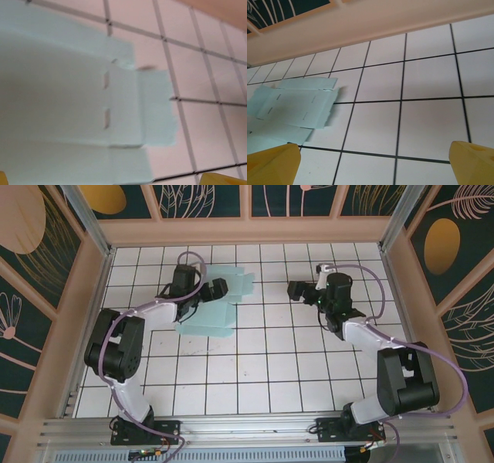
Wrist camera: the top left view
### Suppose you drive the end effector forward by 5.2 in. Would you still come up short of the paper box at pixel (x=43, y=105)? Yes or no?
No.

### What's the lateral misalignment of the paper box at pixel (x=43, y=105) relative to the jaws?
Left: 5.4 cm.

